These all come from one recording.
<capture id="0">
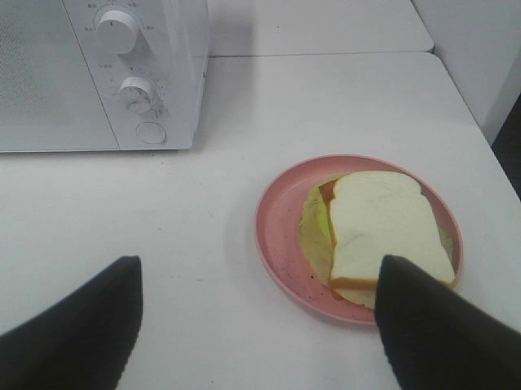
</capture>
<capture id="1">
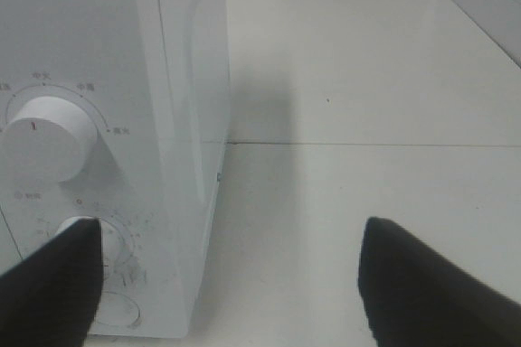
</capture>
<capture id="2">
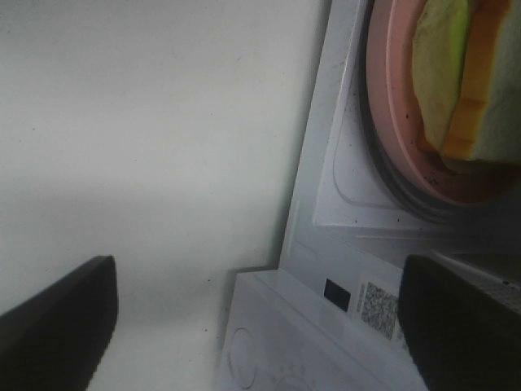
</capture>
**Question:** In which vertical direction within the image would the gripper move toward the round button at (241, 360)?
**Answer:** Down.

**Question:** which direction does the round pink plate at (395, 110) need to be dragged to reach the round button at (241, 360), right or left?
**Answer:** Left.

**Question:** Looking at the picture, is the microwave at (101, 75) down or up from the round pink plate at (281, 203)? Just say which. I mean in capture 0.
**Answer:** Up.

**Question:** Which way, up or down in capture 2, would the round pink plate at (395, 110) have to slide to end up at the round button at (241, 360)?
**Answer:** Down.

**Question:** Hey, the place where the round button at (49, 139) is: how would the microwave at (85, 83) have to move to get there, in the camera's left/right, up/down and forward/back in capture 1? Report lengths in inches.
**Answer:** Left: 1 in, down: 1 in and back: 0 in.

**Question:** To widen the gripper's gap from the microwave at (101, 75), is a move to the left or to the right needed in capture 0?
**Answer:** Right.

